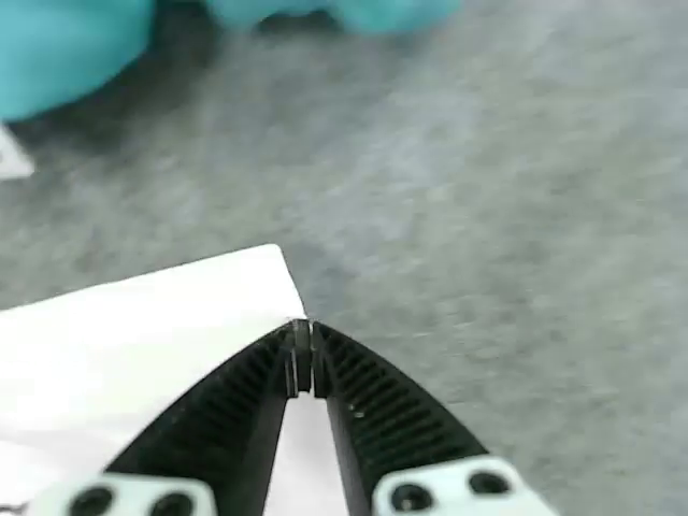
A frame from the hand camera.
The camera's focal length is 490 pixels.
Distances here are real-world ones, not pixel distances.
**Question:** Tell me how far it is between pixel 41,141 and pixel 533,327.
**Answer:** 16.5 centimeters

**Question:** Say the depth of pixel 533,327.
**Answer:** 17.3 centimeters

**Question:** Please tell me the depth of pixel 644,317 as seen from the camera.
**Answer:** 18.0 centimeters

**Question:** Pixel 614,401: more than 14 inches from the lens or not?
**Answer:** no

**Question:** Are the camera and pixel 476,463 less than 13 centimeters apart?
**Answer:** yes

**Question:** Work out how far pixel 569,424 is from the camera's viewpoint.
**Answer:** 18.5 centimeters

